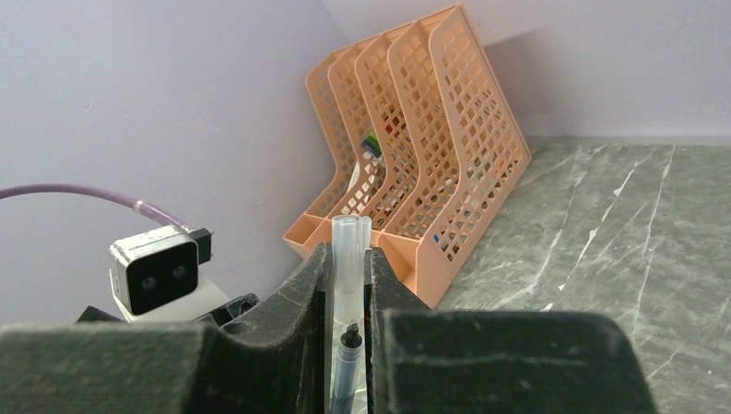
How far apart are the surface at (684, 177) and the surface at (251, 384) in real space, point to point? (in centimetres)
57.9
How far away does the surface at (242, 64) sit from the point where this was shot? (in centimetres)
73.3
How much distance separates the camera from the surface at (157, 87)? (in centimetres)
66.0
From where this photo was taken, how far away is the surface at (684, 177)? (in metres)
0.469
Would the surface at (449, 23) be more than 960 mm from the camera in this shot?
no
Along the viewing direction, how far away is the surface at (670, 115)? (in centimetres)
52.2
